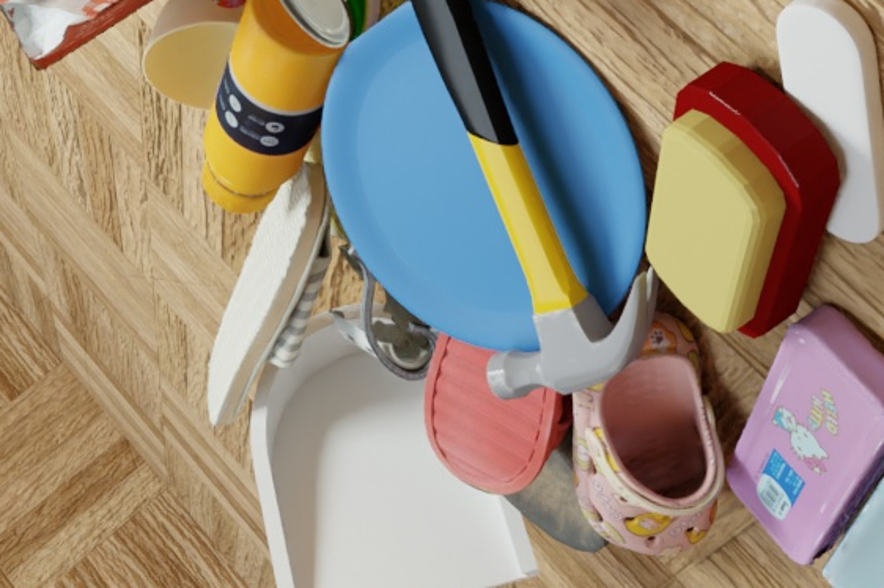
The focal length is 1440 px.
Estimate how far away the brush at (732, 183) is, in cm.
71.7
